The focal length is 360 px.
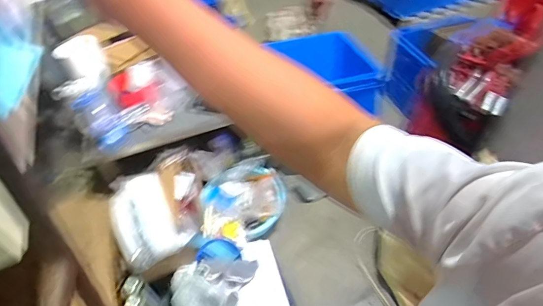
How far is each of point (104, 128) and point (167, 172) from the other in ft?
0.958

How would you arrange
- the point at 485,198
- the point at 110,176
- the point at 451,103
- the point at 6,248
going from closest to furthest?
1. the point at 485,198
2. the point at 6,248
3. the point at 451,103
4. the point at 110,176

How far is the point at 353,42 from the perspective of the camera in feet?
6.331

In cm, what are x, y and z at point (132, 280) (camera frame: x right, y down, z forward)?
(-49.1, 44.8, 126.3)

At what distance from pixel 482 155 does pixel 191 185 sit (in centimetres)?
104.4

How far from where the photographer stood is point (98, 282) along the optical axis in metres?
1.376

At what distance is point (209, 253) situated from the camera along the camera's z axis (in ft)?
4.170

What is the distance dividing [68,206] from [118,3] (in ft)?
4.452

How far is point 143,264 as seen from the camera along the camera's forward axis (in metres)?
1.237

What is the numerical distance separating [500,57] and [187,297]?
1281 mm

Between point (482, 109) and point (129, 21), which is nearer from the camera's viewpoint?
point (129, 21)

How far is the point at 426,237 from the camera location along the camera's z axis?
0.240m

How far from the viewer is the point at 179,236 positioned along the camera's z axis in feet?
4.374

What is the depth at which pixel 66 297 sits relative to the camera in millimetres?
459

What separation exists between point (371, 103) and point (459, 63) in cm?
104.0

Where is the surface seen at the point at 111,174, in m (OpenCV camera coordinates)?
(-0.637, 0.085, 1.424)

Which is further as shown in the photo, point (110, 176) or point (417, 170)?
point (110, 176)

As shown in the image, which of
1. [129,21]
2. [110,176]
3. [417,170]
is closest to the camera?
[417,170]

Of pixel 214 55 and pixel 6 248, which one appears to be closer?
pixel 214 55

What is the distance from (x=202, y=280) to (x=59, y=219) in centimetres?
61.3

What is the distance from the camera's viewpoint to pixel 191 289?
3.870ft

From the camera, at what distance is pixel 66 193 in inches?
63.54

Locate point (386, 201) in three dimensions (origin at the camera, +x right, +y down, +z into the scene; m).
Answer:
(0.085, 0.036, 0.266)
